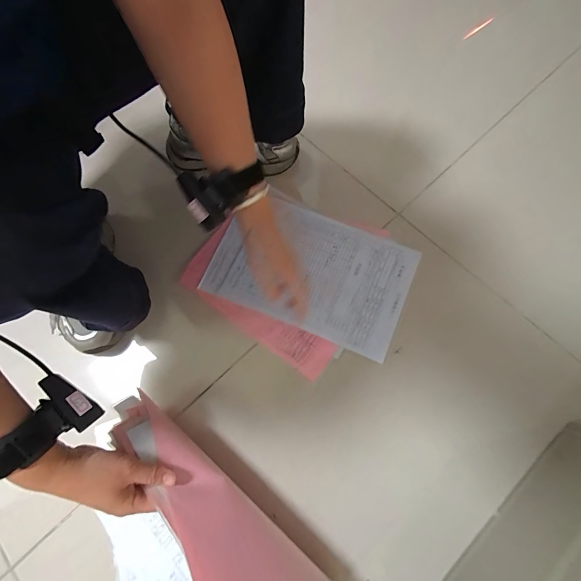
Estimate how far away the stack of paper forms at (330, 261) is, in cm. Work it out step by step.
Endpoints: (196, 253), (392, 337)
Actual size ≈ 37.2 cm
Size in pixels = √((392 - 196)² + (337 - 253)²) = 213 px
Focal length ≈ 320 px
Distance from the camera = focal length × actual size / size in pixels = 320 × 37.2 / 213 = 55.9 cm
